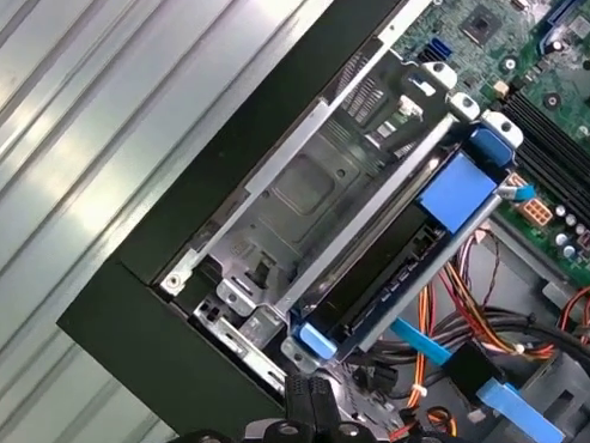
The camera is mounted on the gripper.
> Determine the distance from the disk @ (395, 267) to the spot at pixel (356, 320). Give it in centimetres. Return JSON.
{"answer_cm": 2.8}
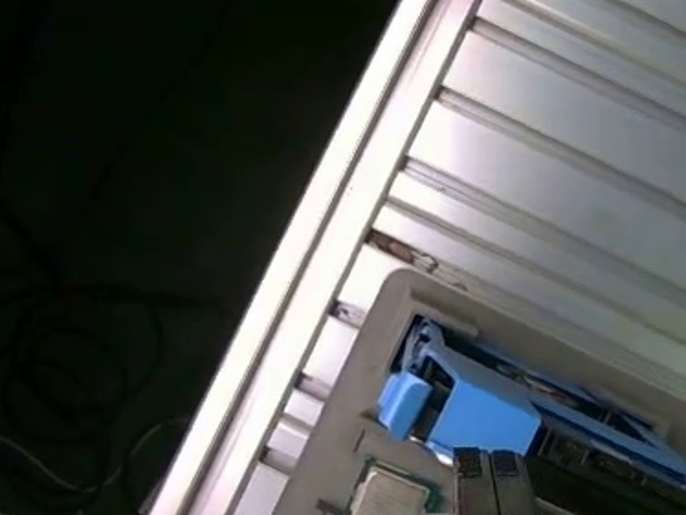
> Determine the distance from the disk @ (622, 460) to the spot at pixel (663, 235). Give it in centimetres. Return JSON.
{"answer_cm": 17.8}
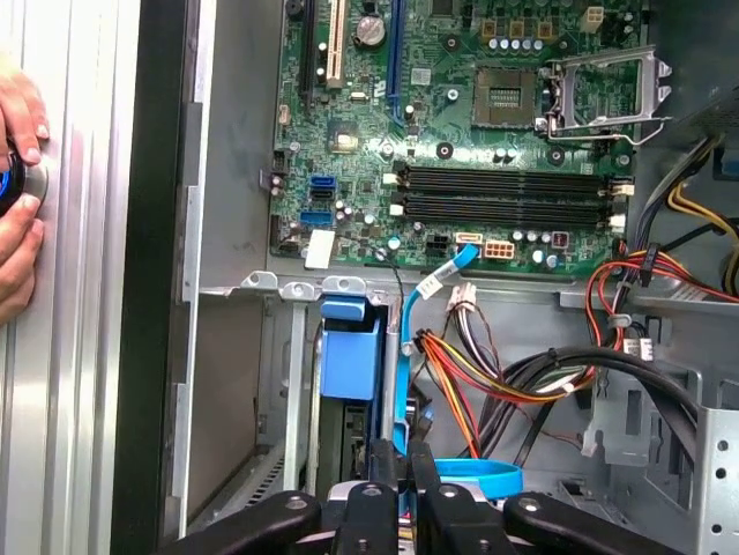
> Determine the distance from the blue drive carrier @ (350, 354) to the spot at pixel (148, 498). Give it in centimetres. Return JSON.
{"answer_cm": 9.4}
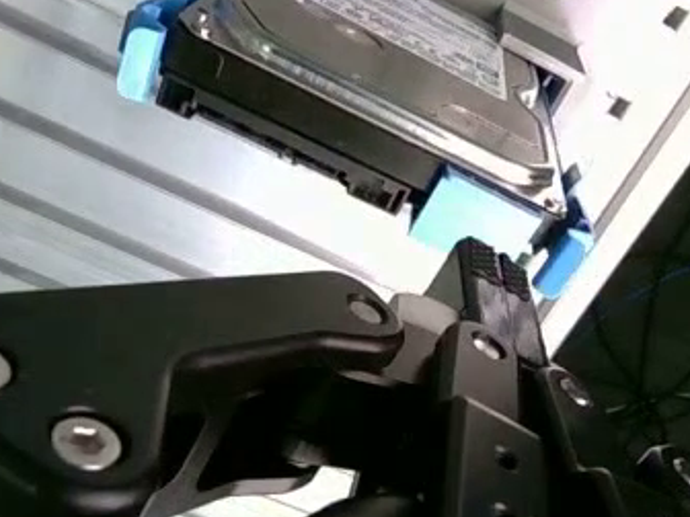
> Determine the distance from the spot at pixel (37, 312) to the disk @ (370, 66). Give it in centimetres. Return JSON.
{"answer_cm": 13.7}
